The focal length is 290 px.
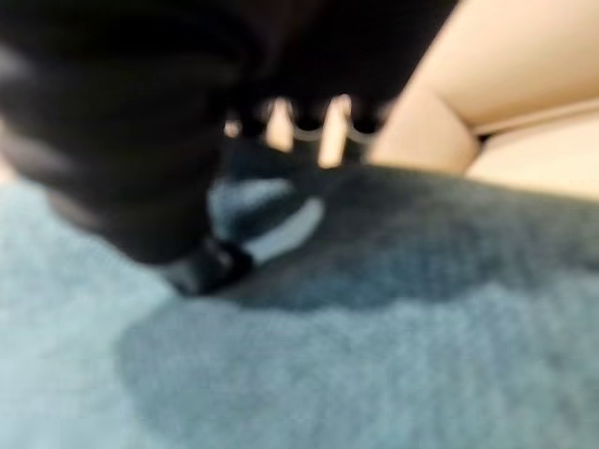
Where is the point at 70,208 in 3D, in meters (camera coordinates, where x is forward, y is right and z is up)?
(0.061, -0.044, 0.006)

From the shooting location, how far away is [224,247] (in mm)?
89

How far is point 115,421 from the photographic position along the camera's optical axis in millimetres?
71

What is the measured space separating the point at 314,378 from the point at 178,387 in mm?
34

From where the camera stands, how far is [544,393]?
2.42 inches

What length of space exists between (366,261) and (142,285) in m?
0.070

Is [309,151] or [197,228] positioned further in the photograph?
[309,151]

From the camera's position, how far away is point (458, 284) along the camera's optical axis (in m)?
0.079

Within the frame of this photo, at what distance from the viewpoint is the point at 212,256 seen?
8.3 cm

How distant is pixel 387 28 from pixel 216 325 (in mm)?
83

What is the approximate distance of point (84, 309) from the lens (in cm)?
9.5

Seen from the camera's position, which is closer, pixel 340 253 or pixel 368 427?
pixel 368 427

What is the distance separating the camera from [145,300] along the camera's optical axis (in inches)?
3.60

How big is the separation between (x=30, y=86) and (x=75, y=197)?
0.022 metres

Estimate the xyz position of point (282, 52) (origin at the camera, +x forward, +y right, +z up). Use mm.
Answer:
(65, -1, 40)

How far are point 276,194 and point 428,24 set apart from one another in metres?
0.061

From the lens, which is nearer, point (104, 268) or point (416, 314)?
point (416, 314)

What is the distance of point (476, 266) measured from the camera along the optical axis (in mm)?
81

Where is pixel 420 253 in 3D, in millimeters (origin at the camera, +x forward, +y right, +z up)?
(85, 39, -4)

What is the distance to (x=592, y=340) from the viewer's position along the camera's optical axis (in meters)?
0.065

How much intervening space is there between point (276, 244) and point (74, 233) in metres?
0.077
